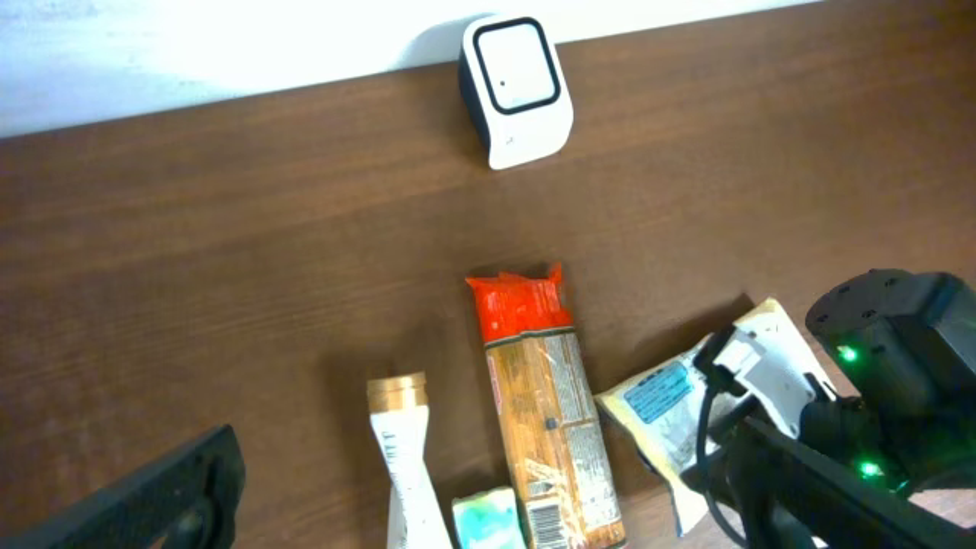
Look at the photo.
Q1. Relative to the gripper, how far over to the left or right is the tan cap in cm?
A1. 7.5 cm to the left

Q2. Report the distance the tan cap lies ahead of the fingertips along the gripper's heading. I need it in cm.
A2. 23.6 cm

